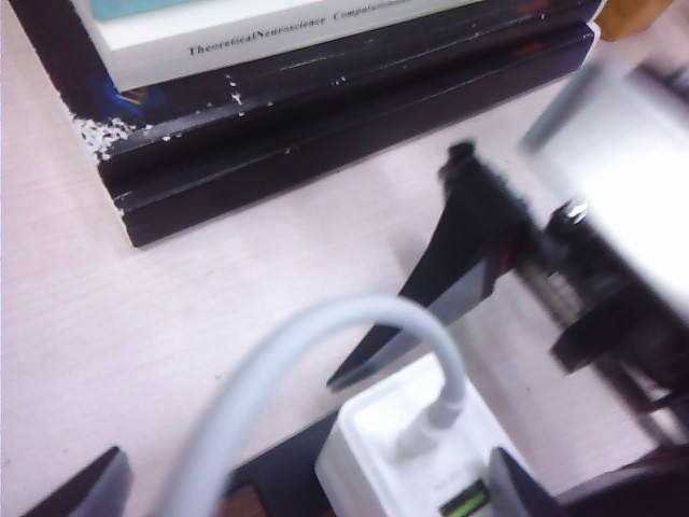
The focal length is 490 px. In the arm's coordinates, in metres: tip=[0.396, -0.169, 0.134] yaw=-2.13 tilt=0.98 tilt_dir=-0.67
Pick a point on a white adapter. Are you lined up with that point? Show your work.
White adapter: pixel (369, 478)
Spot straight below the gripper: (284, 475)
Offset right in the picture ≈ 0.015 m
Offset up in the picture ≈ -0.003 m
Picture right, in the arm's axes = (cos(yaw), sin(yaw)) = (cos(-2.13), sin(-2.13)) = (-0.531, -0.848)
Picture up, in the arm's axes = (-sin(yaw), cos(yaw)) = (0.848, -0.531)
Move = offset right * picture right + offset up * picture up = 0.015 * (-0.531, -0.848) + (-0.003) * (0.848, -0.531) = (-0.011, -0.011) m
Goal = tip + move = (0.396, -0.169) + (-0.011, -0.011) = (0.385, -0.180) m
Length of the move = sqrt((-0.011)^2 + (-0.011)^2) = 0.016 m
Lined up (within 0.02 m)? 0.016 < 0.02, so yes
